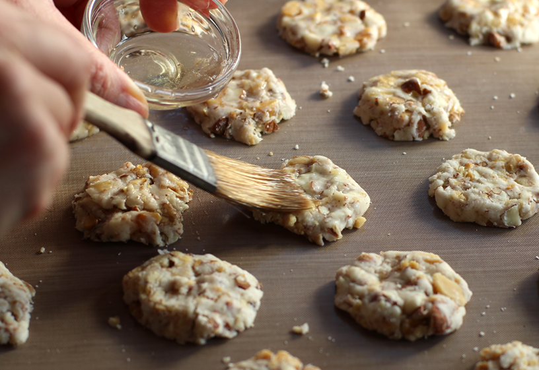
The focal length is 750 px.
1. Estimate the physical length of the brush bristles located at [257, 185] from the picture. Report lengths in centimetres. Format: JSON
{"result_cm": 4.8}
2. How long is the unbaked cookie located at [191, 297] physically? Report lengths in centimetres. Format: JSON
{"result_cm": 5.4}
3. how big is the metal ferrule on brush located at [182, 158] lengthwise
Report lengths in centimetres. Format: JSON
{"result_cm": 3.8}
